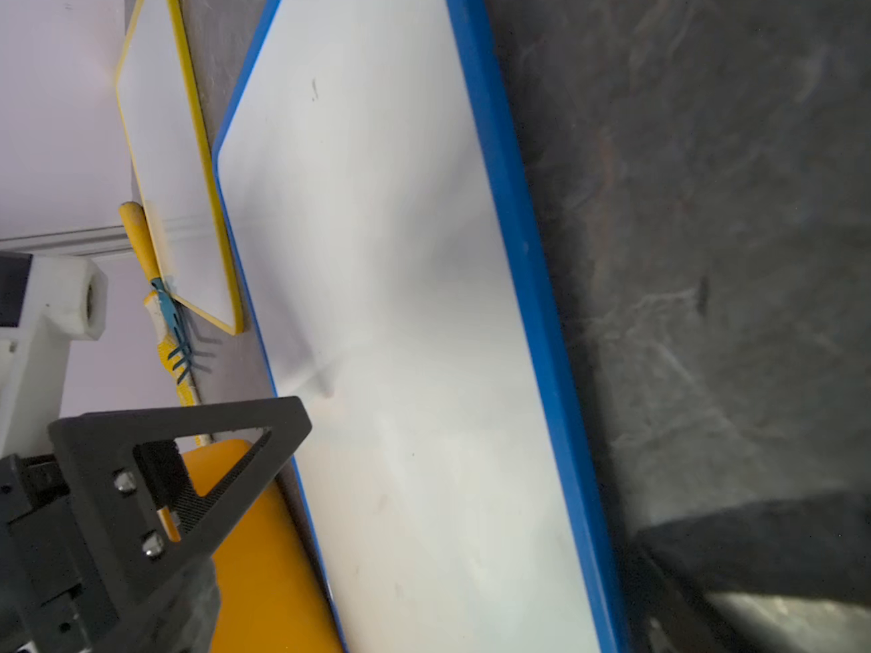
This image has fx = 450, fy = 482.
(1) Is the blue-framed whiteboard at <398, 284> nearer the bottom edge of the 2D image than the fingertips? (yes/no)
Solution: no
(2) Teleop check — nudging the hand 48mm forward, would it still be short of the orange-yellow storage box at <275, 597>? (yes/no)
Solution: yes
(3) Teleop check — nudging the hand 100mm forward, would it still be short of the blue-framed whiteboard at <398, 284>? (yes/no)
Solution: no
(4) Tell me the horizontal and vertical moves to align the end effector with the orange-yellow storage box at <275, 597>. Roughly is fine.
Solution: 87mm to the left / 168mm down
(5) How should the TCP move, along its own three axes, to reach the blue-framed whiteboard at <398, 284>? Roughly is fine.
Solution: 7mm to the left / 38mm up / 66mm forward
